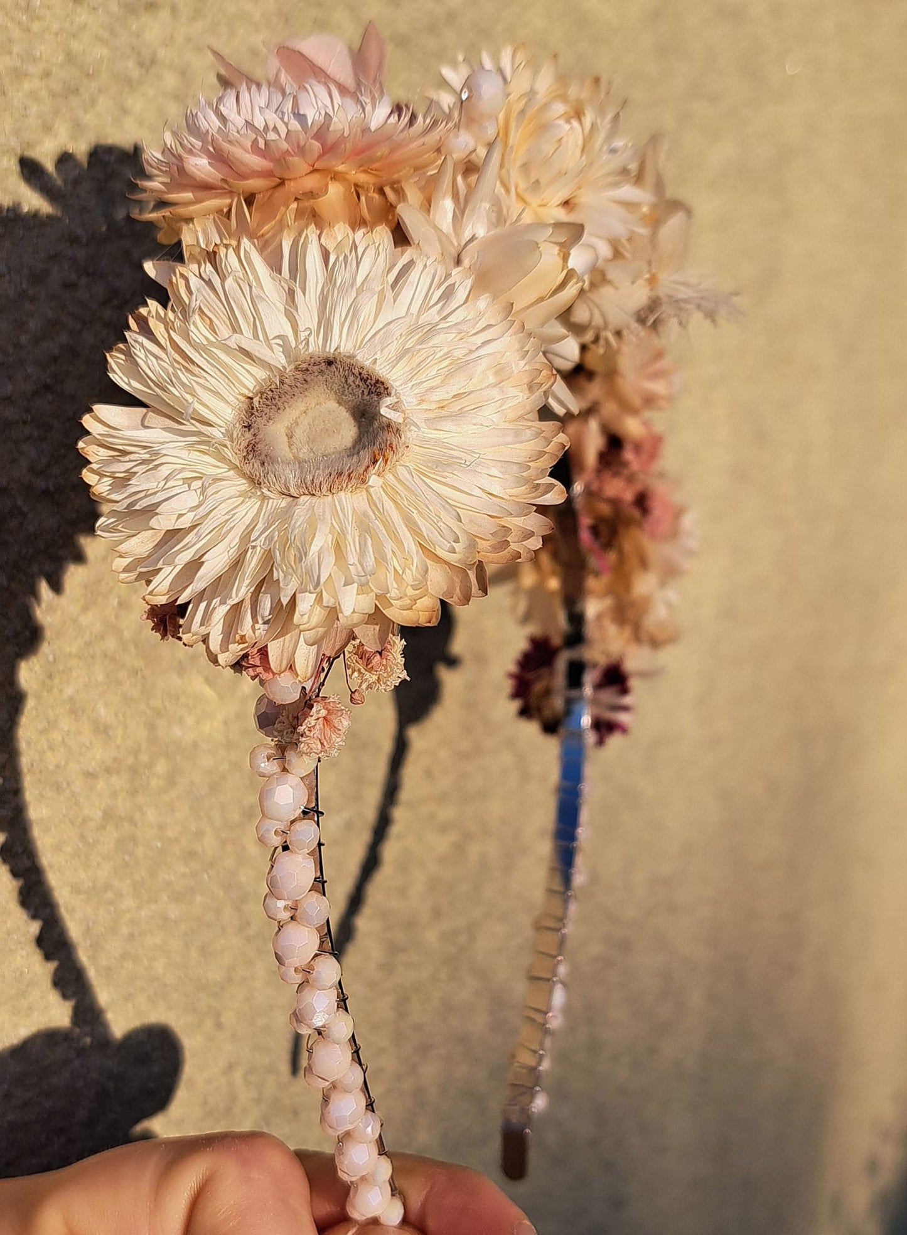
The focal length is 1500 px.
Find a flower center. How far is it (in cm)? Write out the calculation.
Location: (316, 428)
Edges: (236, 456), (391, 393)
Apparent size = sqrt((391 - 236)^2 + (456 - 393)^2) = 167 px
Physical size ≈ 2.1 cm
Distance from the camera = focal length * physical size / apparent size = 1500 * 2.1 / 167 = 18.9 cm
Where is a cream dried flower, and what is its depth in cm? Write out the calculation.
Location: (319, 443)
Edges: (104, 502), (549, 381)
Apparent size = sqrt((549 - 104)^2 + (502 - 381)^2) = 461 px
Physical size ≈ 5.7 cm
Distance from the camera = focal length * physical size / apparent size = 1500 * 5.7 / 461 = 18.5 cm
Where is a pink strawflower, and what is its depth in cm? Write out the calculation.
Location: (297, 140)
Edges: (139, 182), (435, 110)
Apparent size = sqrt((435 - 139)^2 + (182 - 110)^2) = 305 px
Physical size ≈ 3.9 cm
Distance from the camera = focal length * physical size / apparent size = 1500 * 3.9 / 305 = 19.2 cm
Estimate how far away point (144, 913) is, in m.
0.272
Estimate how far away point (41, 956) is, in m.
0.254
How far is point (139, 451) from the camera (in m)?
0.189
